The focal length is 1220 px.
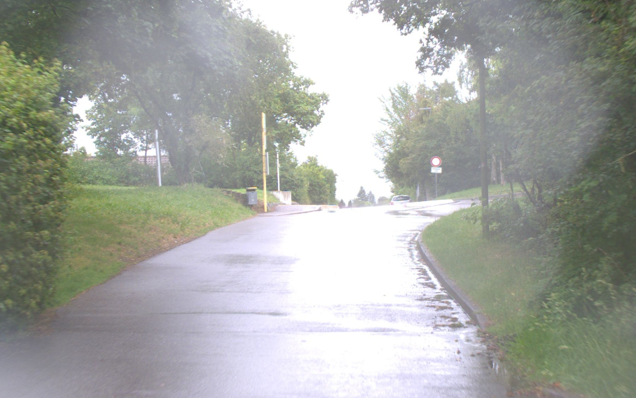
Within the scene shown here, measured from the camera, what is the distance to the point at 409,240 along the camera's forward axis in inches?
1029

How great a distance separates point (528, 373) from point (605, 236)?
231cm

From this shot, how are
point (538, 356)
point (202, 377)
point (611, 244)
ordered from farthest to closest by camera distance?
point (611, 244) → point (538, 356) → point (202, 377)

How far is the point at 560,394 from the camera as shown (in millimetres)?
8319

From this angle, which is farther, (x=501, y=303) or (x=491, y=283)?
(x=491, y=283)

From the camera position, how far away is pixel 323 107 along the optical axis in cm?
6202

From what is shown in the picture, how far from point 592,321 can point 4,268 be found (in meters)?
4.49

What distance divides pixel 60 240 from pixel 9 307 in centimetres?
159

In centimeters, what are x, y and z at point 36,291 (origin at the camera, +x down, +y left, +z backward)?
(83, 256, -1111)

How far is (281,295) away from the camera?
15161 mm

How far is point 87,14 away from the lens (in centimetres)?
2206

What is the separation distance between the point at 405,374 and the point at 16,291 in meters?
3.60

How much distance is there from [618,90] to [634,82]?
267 millimetres

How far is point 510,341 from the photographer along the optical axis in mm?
10902

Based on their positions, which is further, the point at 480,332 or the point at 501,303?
the point at 501,303

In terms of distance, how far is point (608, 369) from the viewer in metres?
8.06

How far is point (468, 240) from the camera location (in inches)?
873

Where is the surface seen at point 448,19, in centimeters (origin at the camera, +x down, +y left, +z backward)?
(-285, -209, -1957)

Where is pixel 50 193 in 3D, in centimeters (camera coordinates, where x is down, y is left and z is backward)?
(-5, 256, -1167)

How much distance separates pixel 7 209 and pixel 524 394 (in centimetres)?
464

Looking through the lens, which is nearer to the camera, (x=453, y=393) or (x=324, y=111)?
(x=453, y=393)

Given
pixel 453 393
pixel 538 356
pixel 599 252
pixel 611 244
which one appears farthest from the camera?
pixel 611 244

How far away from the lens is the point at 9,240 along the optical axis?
10.6 meters
